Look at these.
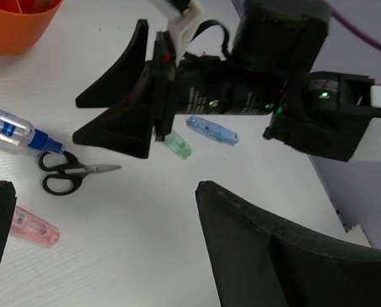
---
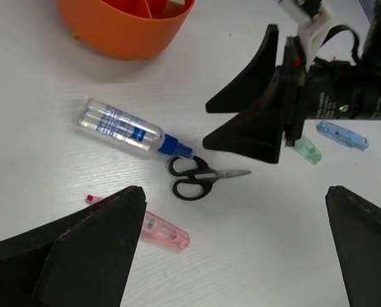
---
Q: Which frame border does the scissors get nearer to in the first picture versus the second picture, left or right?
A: left
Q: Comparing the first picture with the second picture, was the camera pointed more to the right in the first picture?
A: yes
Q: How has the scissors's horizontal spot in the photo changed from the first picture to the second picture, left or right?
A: right
